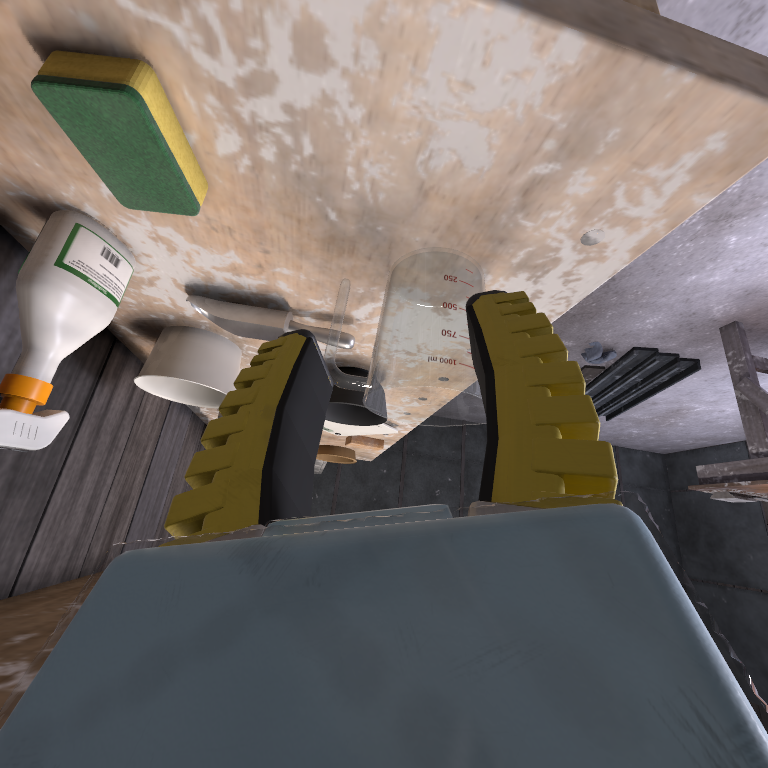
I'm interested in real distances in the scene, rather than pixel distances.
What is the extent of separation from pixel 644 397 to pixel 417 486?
6.656ft

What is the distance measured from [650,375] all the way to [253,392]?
292.1 cm

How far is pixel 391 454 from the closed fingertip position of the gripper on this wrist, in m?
3.590

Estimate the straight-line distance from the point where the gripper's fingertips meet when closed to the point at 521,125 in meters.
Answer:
0.203

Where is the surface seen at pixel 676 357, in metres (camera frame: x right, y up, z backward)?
(1.727, 0.156, -2.186)

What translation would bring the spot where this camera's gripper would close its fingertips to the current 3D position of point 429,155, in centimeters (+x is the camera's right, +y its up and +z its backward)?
(2.9, 15.2, -12.6)

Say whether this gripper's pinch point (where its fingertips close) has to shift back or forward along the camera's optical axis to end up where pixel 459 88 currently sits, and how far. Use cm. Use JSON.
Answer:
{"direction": "forward", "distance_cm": 8.4}

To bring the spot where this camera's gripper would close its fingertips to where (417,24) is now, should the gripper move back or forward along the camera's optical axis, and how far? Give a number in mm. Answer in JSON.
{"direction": "forward", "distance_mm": 58}

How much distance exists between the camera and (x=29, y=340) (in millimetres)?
330

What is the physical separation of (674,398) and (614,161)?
328.7 cm

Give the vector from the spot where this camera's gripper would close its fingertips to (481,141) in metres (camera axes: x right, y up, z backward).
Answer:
(0.063, 0.153, -0.112)

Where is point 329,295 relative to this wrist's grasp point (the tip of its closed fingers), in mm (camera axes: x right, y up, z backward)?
(-69, 94, -306)

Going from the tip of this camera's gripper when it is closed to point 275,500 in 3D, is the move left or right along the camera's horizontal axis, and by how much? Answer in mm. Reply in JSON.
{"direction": "left", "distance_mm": 27}

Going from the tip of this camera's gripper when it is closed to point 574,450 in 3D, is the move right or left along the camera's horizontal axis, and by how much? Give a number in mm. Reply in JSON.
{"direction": "right", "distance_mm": 30}

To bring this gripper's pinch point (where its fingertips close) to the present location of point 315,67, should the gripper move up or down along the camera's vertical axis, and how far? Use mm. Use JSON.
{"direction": "up", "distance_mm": 177}

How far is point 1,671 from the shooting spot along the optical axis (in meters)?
0.304

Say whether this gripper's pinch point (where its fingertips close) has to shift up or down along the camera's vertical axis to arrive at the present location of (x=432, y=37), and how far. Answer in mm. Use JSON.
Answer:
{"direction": "up", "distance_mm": 177}

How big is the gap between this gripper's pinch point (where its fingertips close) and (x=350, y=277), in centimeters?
29.2

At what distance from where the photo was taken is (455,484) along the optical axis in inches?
145.46

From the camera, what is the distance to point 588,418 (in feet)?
0.235
